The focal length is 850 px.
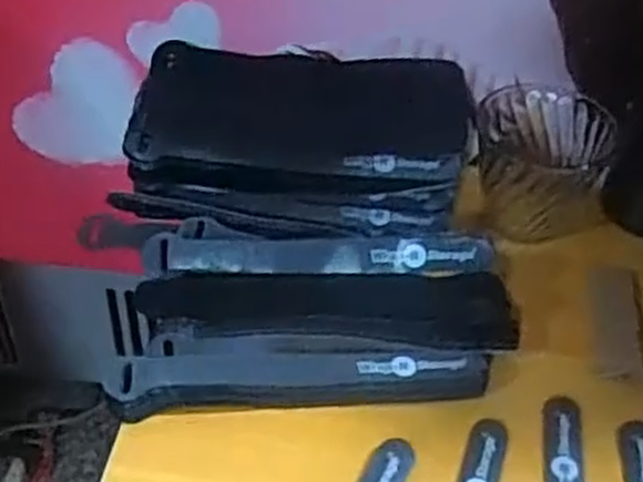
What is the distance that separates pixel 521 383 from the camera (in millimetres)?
480

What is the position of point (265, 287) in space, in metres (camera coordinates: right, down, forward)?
(-0.031, 0.026, 0.474)

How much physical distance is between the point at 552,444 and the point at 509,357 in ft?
0.20

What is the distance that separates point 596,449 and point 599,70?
27.0cm

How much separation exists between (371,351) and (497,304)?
0.250 feet

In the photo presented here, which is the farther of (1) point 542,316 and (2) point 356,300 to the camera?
(1) point 542,316

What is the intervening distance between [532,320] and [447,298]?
8.0cm

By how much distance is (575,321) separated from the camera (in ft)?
1.70

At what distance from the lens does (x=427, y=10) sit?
1.947 feet

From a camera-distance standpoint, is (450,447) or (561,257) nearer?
(450,447)

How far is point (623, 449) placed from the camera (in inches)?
17.67

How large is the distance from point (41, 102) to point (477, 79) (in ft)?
1.12

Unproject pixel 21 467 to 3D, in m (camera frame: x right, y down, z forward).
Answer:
(-0.349, 0.264, 0.977)

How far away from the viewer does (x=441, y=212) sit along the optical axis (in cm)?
55.1

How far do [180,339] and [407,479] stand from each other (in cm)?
14.2

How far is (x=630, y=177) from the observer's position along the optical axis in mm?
595

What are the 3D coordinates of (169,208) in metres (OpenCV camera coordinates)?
(-0.099, -0.021, 0.548)

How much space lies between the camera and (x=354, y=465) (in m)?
0.43

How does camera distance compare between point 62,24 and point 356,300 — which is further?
point 62,24

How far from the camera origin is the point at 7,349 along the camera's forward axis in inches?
39.10

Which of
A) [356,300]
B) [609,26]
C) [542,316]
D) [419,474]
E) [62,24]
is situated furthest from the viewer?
[62,24]

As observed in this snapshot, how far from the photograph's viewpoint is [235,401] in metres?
0.46

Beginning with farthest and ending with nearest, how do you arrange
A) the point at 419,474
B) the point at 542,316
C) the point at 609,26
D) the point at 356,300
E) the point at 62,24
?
the point at 62,24 → the point at 609,26 → the point at 542,316 → the point at 356,300 → the point at 419,474
